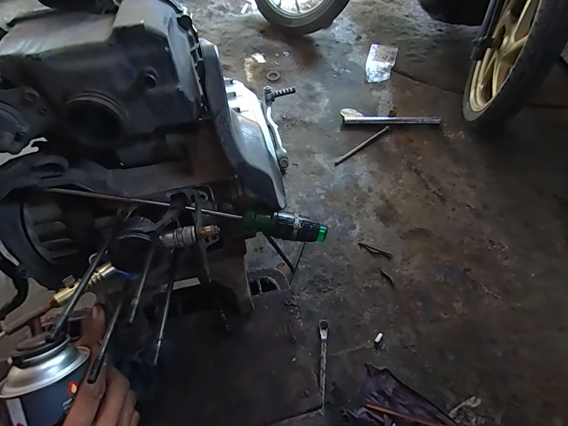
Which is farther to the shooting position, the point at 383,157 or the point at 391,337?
the point at 383,157

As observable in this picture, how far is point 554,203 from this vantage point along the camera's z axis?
0.83 metres

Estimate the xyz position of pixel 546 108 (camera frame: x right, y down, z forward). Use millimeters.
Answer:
(904, -360, 979)

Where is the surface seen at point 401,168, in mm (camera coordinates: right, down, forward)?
(379, -142, 913)

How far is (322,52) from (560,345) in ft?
4.00

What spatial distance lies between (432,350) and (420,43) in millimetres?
1203

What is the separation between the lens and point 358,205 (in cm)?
84.4

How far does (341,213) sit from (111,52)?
26.29 inches

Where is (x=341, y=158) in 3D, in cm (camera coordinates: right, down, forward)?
(18.9, -17.8, 93.3)

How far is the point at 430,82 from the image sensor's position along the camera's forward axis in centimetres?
108.5

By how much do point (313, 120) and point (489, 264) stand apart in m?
0.70

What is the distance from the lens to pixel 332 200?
0.85m

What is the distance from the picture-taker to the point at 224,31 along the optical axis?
4.260ft

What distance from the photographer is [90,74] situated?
265mm

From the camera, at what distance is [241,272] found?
400 mm

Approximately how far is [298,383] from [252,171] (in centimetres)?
27.1

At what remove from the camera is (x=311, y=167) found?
0.92 metres

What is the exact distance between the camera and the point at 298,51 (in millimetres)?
1215

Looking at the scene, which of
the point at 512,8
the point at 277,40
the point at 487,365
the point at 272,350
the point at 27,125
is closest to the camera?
the point at 27,125

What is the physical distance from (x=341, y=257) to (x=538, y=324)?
1.582 ft

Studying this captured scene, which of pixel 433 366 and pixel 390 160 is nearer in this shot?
pixel 433 366

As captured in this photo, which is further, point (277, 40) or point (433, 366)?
point (277, 40)

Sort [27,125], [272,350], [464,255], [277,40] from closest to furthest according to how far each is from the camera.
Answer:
[27,125] → [272,350] → [464,255] → [277,40]
